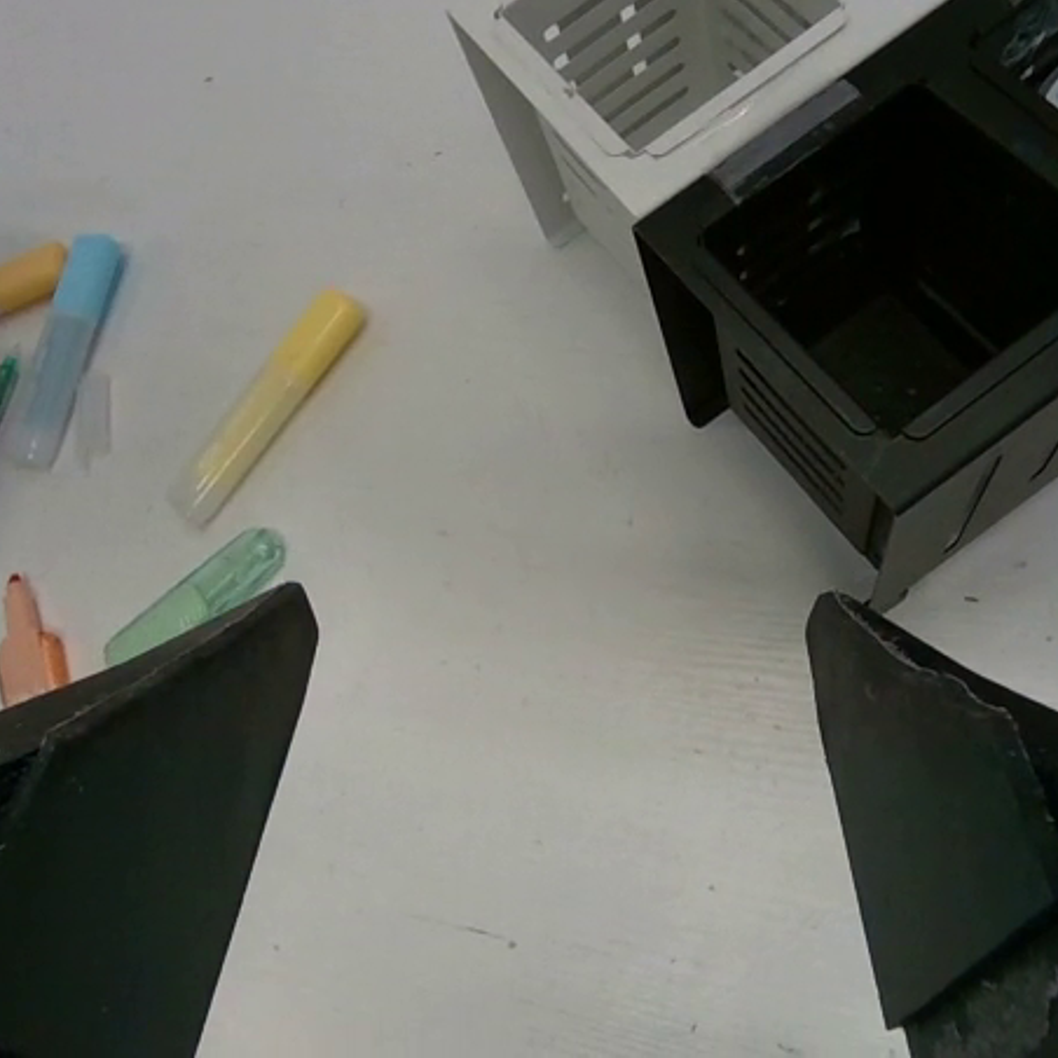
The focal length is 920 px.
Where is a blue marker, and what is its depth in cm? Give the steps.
Location: (94, 260)
Opposite edges: (24, 463), (105, 234)
Apparent span = sqrt((105 - 24)^2 + (463 - 234)^2) = 243 px
True span: about 11.8 cm
Distance from the camera = focal length * true span / apparent span = 920 * 11.8 / 243 = 44.7 cm
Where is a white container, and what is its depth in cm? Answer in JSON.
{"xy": [640, 57], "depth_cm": 33.1}
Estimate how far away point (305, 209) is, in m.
0.445
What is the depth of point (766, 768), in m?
0.320
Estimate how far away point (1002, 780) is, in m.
0.081
